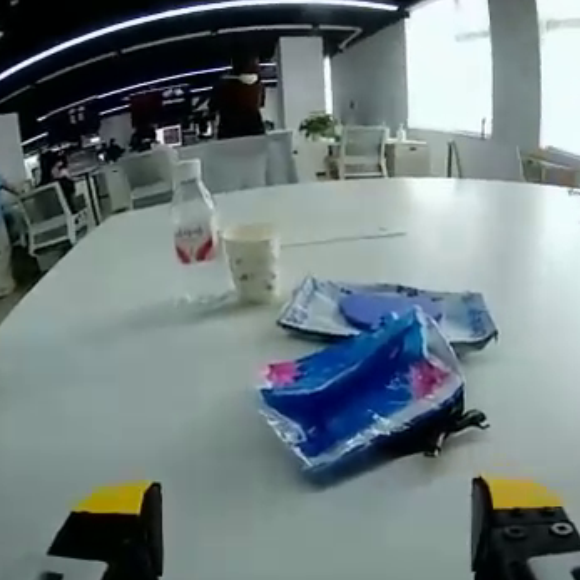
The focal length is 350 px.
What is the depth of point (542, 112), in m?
1.95
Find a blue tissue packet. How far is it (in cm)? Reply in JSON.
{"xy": [385, 386], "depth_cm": 24.4}
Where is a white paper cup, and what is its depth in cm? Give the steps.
Pixel: (251, 244)
Opposite edges: (228, 264), (278, 264)
Size in the image = 278 - 228 = 50 px
Physical size ≈ 5.8 cm
Distance from the camera = focal length * physical size / size in the image = 350 * 5.8 / 50 = 40.6 cm
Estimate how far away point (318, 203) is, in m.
0.83
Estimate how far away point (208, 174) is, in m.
1.21
